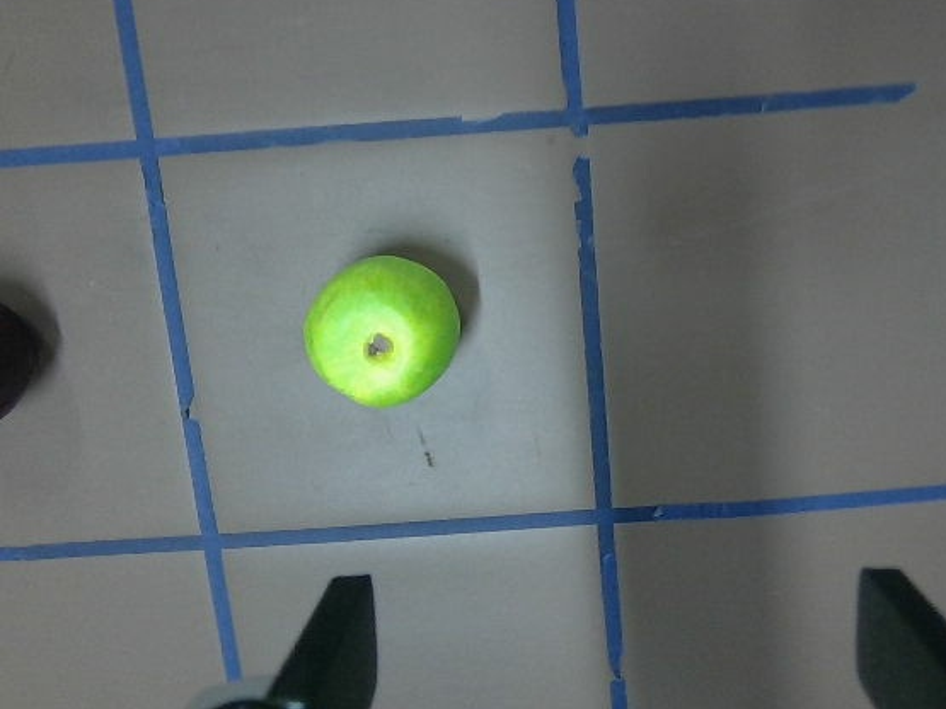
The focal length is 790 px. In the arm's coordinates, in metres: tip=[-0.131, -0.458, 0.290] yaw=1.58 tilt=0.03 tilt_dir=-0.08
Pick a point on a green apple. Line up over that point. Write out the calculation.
Green apple: at (380, 331)
Going straight down, the gripper lands at: (576, 328)
Gap right in the image ≈ -0.098 m
Gap up in the image ≈ 0.013 m
Image right, in the arm's axes = (cos(yaw), sin(yaw)) = (cos(1.58), sin(1.58)) = (-0.009, 1.000)
Image up, in the arm's axes = (-sin(yaw), cos(yaw)) = (-1.000, -0.009)
Move = gap right × image right + gap up × image up = -0.098 × (-0.009, 1.000) + 0.013 × (-1.000, -0.009) = (-0.012, -0.098) m
New position = tip + move = (-0.131, -0.458) + (-0.012, -0.098) = (-0.143, -0.556) m
Length of the move = √((-0.012)² + (-0.098)²) = 0.099 m
Already lined up (within 0.02 m)? 0.099 ≥ 0.02, so no
